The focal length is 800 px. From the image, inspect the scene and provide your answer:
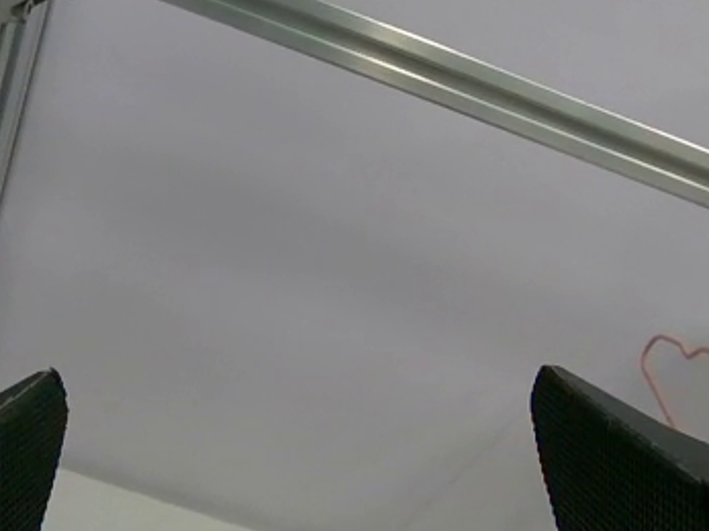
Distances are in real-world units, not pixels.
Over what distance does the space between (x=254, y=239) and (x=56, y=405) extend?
0.62m

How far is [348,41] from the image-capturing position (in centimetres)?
44.1

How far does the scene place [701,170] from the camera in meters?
0.47

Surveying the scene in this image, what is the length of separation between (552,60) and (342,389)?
367mm

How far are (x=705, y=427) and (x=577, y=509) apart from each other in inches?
31.21

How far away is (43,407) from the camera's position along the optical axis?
13.4cm

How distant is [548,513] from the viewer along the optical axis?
85.8cm

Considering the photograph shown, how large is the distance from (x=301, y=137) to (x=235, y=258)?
0.428 feet

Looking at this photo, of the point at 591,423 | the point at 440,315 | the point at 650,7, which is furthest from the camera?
the point at 440,315

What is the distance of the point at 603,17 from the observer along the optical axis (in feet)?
2.28

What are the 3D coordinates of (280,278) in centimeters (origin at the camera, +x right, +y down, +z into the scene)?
(-7.2, 1.3, 76.9)

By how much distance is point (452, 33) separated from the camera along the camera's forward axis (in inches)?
27.28

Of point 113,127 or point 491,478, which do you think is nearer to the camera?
point 113,127

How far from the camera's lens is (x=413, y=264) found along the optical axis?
2.531ft

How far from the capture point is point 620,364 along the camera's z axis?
2.664ft

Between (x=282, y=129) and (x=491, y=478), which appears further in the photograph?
(x=491, y=478)

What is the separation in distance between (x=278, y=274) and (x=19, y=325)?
0.870 ft

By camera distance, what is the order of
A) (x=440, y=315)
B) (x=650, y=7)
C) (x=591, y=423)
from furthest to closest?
(x=440, y=315)
(x=650, y=7)
(x=591, y=423)

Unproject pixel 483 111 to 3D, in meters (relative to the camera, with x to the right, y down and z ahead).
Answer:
(0.071, -0.086, 0.452)

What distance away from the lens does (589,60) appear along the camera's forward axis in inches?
27.76

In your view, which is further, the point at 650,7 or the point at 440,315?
the point at 440,315

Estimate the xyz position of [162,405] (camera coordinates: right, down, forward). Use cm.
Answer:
(-19.7, 14.3, 80.2)

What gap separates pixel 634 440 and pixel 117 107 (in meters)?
0.68
